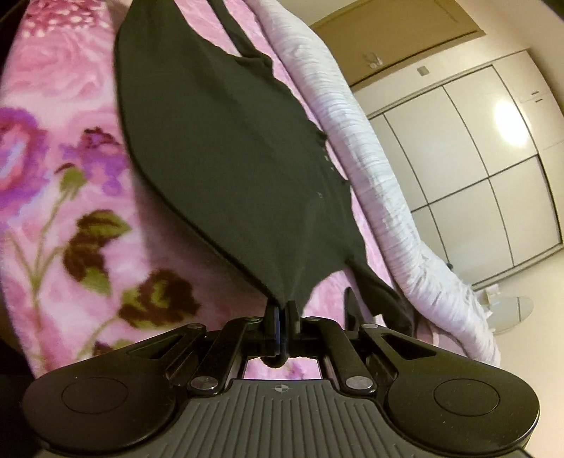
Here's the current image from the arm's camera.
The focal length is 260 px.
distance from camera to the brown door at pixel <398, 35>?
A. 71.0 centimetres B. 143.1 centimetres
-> B
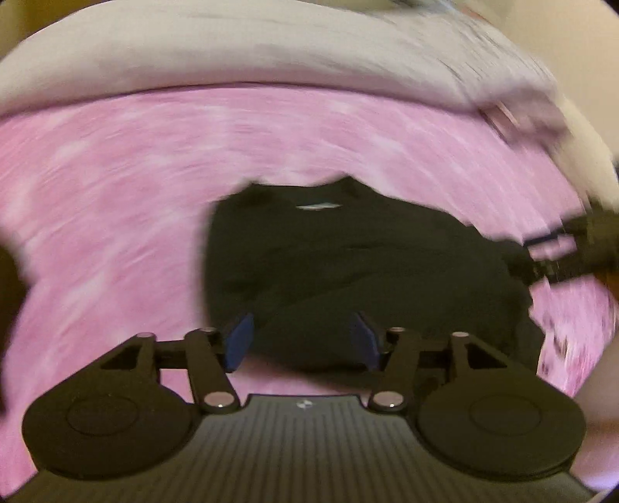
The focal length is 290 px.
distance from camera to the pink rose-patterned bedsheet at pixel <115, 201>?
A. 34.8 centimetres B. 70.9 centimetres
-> A
